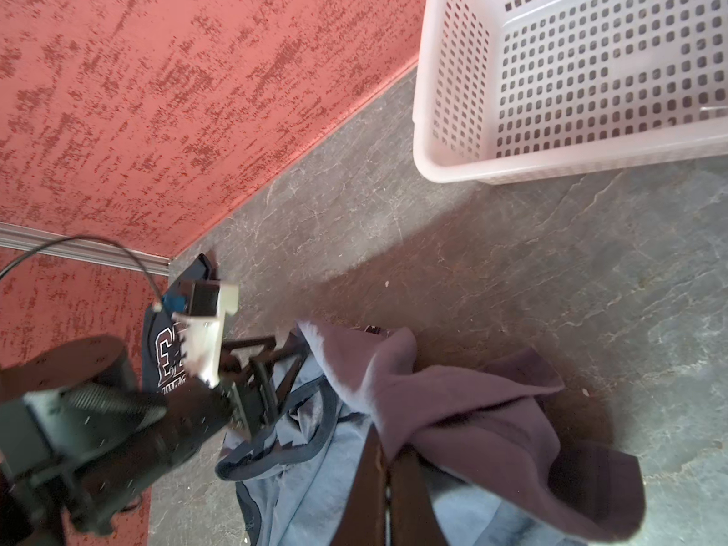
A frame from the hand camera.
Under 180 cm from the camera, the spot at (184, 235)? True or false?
true
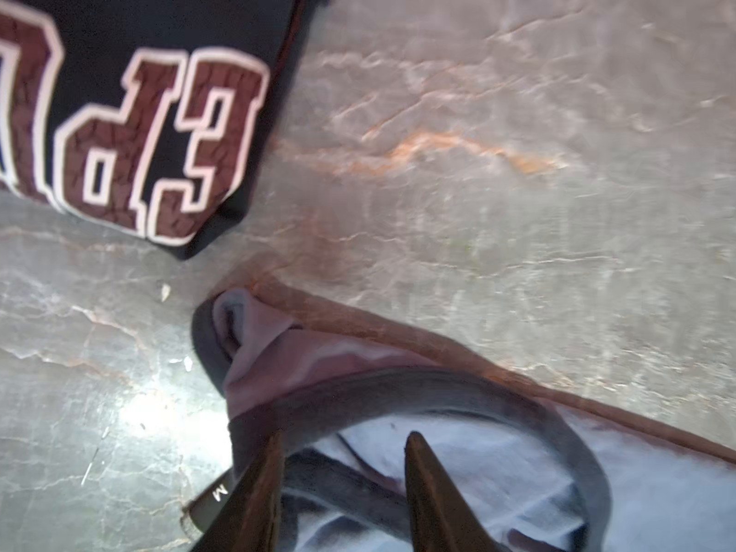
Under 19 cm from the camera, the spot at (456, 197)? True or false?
true
